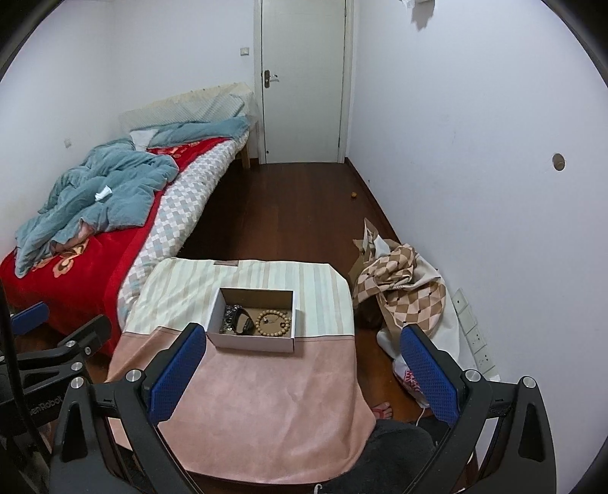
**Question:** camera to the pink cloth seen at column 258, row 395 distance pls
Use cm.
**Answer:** Maybe 40.6 centimetres.

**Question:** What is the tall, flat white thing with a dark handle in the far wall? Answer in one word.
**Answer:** Door

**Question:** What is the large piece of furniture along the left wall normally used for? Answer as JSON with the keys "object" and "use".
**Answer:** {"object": "bed", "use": "sleeping"}

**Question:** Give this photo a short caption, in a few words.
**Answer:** Bedroom with an open box on a covered table

